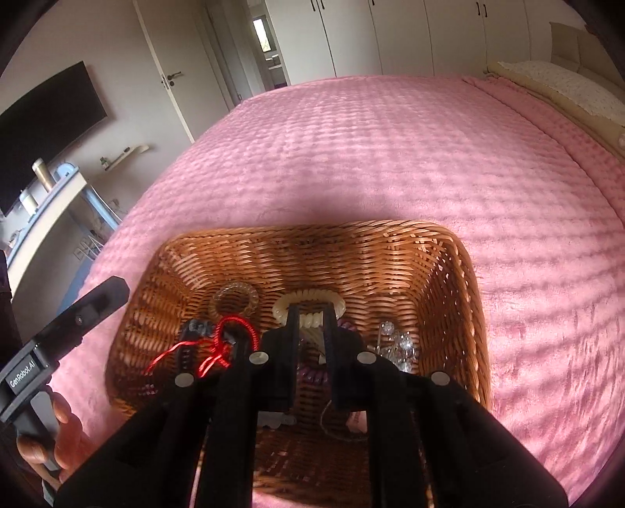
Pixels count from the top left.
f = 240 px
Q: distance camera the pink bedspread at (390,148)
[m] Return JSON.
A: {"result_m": 0.362}
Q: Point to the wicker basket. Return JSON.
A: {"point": [449, 250]}
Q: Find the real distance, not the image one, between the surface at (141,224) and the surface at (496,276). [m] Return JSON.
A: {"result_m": 0.582}
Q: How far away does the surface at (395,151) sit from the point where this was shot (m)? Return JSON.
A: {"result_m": 0.355}
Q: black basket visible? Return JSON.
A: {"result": false}
